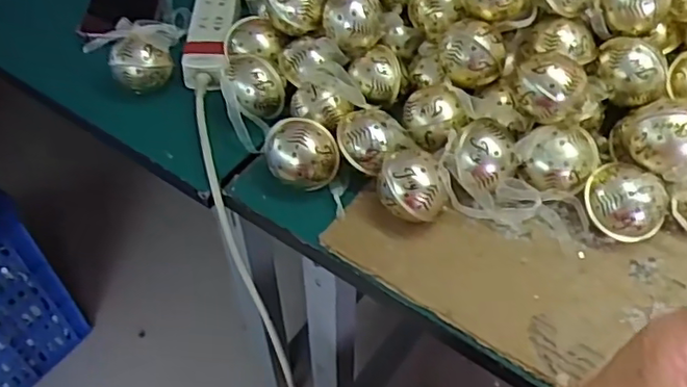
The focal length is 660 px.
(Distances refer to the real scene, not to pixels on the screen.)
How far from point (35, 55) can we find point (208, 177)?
22.3 centimetres

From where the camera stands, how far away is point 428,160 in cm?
50.0

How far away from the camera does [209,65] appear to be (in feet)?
2.01

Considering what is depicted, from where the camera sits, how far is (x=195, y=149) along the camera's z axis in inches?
22.96

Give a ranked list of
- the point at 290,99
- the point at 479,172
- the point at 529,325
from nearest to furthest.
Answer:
1. the point at 529,325
2. the point at 479,172
3. the point at 290,99

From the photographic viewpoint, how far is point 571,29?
0.54m

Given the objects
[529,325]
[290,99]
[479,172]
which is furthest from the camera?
[290,99]

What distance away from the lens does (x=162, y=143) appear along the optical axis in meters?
0.60

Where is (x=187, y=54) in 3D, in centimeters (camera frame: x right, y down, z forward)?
(-15.2, -13.6, 63.9)

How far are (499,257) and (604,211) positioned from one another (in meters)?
0.09

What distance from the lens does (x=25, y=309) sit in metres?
1.20

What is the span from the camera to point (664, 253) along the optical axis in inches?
19.94

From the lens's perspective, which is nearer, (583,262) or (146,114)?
(583,262)

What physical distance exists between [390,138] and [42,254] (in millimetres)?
871

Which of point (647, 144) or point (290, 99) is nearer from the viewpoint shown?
point (647, 144)

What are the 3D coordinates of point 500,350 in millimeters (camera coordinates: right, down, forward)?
(110, 110, 458)

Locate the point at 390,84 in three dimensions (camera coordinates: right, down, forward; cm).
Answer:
(4.2, -9.7, 58.5)

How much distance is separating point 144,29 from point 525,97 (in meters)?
0.36

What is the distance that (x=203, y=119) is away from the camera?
603mm

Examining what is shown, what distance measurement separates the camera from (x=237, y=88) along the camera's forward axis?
57.5 cm

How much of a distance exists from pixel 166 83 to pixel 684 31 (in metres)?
0.47

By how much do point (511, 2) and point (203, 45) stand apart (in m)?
0.30
